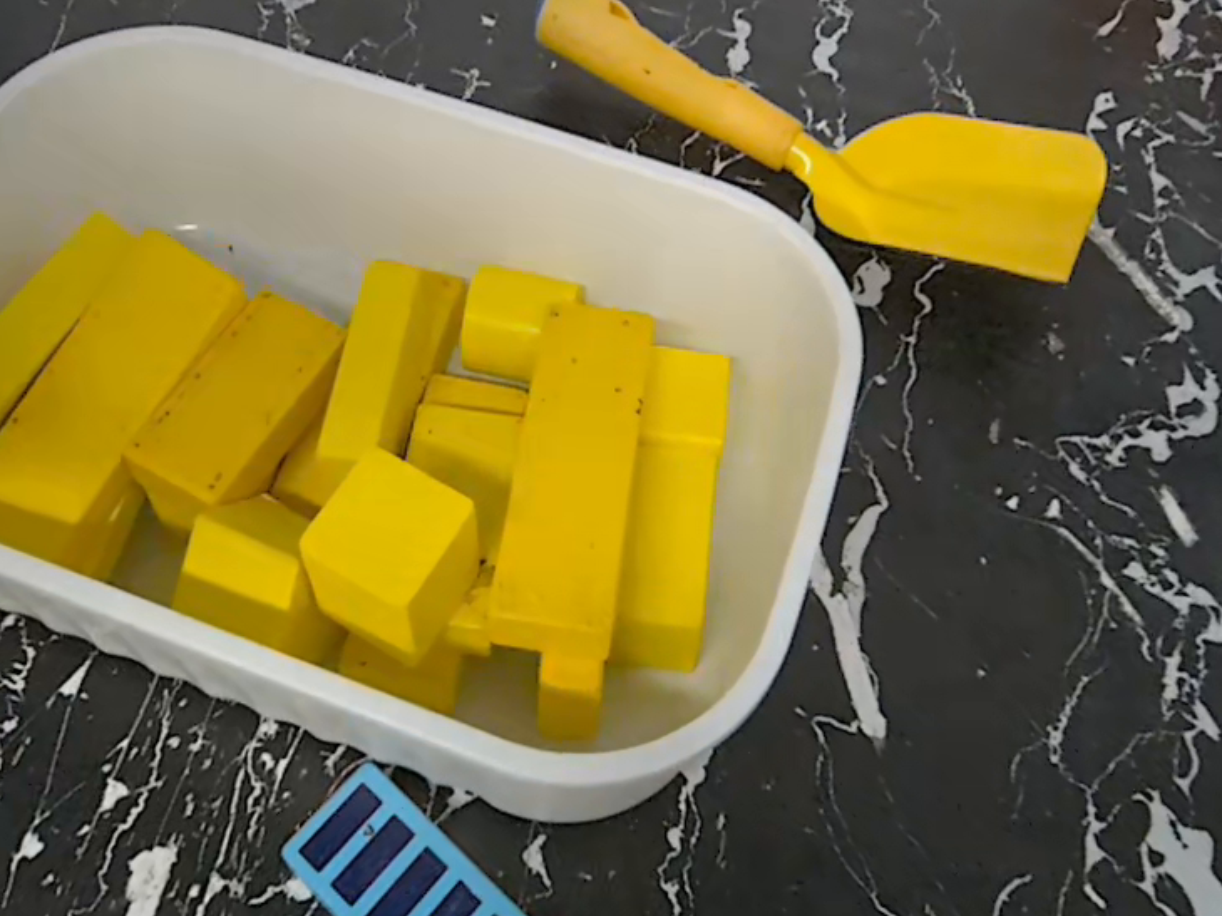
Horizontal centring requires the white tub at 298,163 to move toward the right.
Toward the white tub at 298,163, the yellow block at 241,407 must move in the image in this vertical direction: up.
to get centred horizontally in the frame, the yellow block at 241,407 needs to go right.
